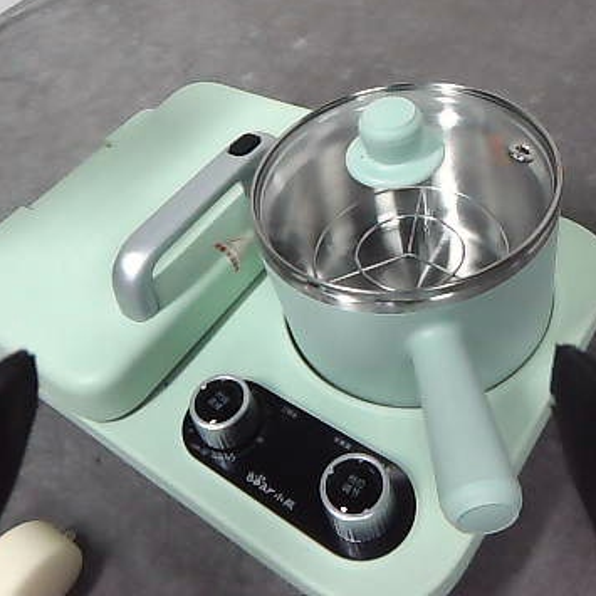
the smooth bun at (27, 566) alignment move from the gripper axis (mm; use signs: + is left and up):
[136, -247]
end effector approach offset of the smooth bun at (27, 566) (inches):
7.4
